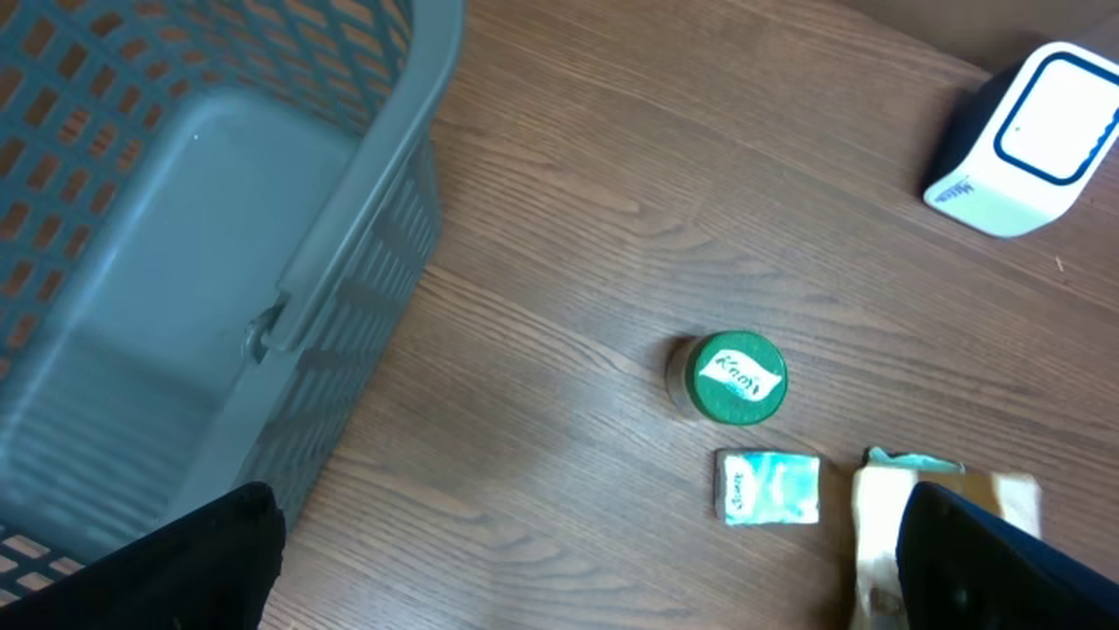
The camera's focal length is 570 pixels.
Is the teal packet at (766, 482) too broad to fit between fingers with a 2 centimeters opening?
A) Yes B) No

A) Yes

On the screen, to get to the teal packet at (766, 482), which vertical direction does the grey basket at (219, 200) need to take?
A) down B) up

A) down

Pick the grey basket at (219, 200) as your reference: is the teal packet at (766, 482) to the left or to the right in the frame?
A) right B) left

A) right

